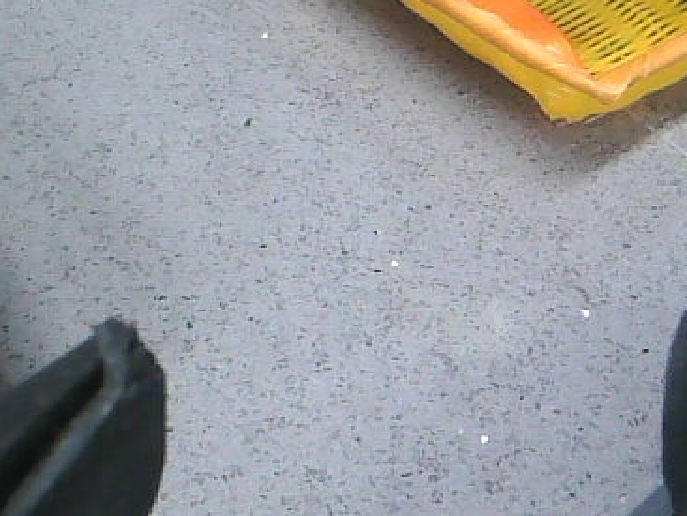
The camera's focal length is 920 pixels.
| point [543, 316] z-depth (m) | 0.36 |
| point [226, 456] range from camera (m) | 0.33 |
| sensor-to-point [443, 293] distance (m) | 0.37 |
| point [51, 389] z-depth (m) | 0.09 |
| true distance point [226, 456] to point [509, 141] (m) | 0.20 |
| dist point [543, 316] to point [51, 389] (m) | 0.29 |
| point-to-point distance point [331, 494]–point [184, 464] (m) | 0.05 |
